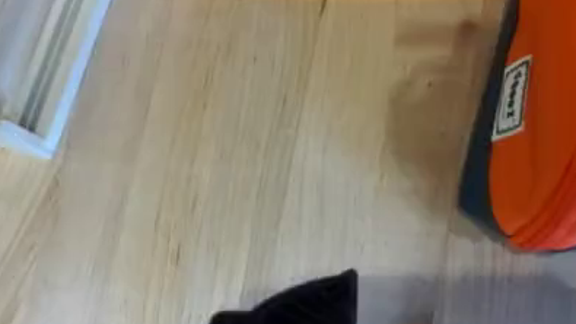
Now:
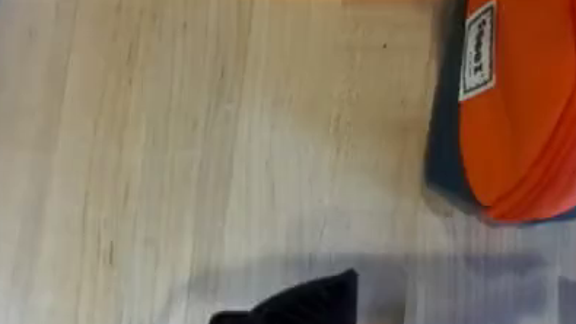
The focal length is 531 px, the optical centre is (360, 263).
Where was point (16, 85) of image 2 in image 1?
[108, 104]
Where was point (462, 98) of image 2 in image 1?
[495, 138]
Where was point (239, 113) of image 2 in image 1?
[297, 137]
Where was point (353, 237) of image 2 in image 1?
[390, 253]
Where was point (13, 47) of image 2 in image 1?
[108, 71]
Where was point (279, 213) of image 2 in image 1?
[325, 228]
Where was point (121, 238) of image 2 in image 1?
[188, 241]
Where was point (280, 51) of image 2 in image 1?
[336, 85]
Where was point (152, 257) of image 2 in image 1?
[213, 259]
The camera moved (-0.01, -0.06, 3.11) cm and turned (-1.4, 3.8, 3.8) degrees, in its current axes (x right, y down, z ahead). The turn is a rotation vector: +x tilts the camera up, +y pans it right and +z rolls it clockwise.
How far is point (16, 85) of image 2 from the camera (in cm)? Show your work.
Match in image 1: (108, 104)
Lens distortion: small
Without the rotation = (108, 104) rotated by (1.4, -3.8, -3.8) degrees = (50, 103)
Shift in x = 50 - 16 = 34 px
Pixels from centre = 50 - 360 = -310 px
Depth = (focal length * move right - pixels from centre * move ahead) / shift = (531 * (-0.01) - (-310) * 3.11) / 34 = (-5.31 - (-964.1)) / 34 = 958.79 / 34 = 28.2 cm
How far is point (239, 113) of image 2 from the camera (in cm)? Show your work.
Match in image 1: (297, 137)
Lens distortion: small
Without the rotation = (297, 137) rotated by (1.4, -3.8, -3.8) degrees = (252, 128)
Shift in y = 128 - 113 = 15 px
Pixels from centre = 128 - 263 = -135 px
Depth = (focal length * move down - pixels from centre * move ahead) / shift = (531 * (-0.06) - (-135) * 3.11) / 15 = (-31.86 - (-419.85)) / 15 = 387.99 / 15 = 25.9 cm
